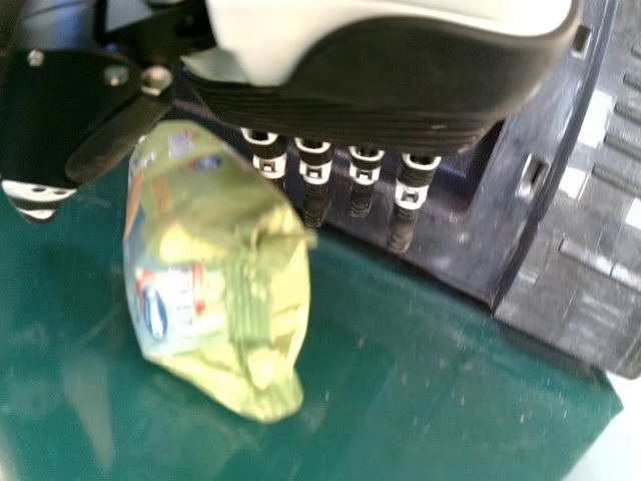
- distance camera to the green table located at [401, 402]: 0.111 metres.
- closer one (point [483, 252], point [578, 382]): Point [578, 382].
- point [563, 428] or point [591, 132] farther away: Point [591, 132].
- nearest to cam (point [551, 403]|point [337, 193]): Point [551, 403].
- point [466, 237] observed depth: 0.208 metres.
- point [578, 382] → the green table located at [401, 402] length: 0.118 metres.
